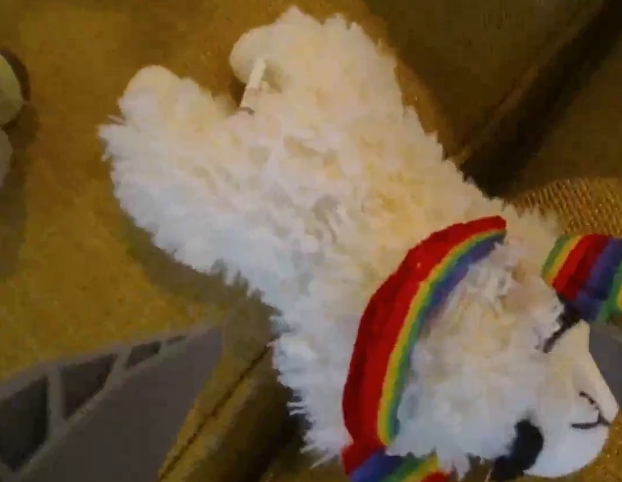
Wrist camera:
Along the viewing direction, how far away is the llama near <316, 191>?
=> 139 millimetres from the camera.
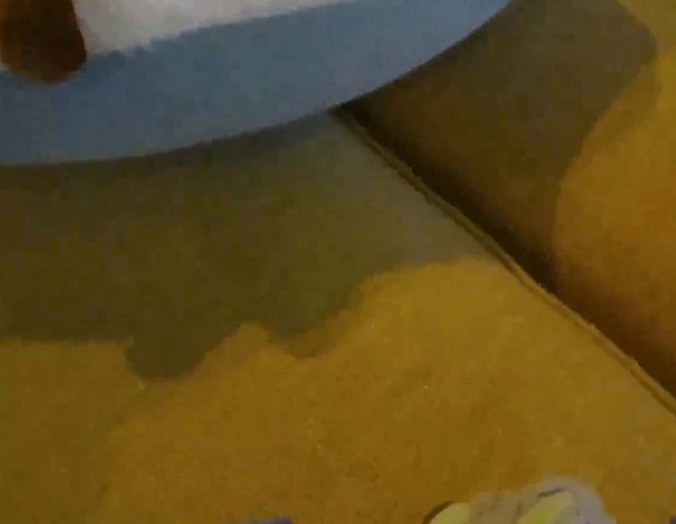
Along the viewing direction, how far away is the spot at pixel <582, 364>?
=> 227 millimetres from the camera.
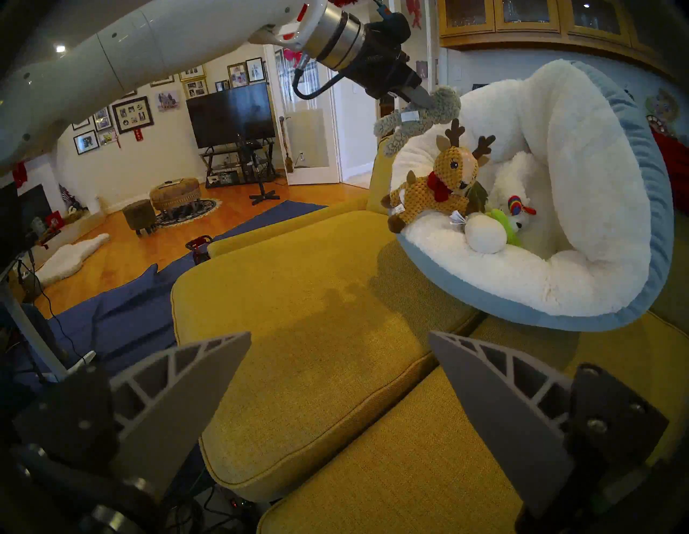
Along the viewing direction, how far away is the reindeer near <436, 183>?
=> 407 millimetres from the camera.
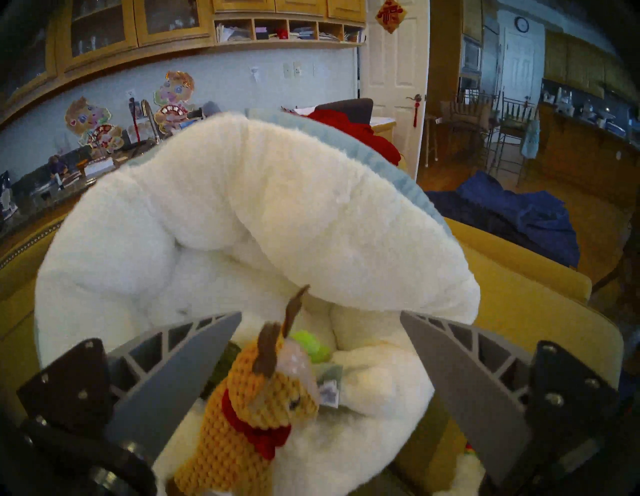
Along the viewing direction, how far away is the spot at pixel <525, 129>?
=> 2139 millimetres from the camera.
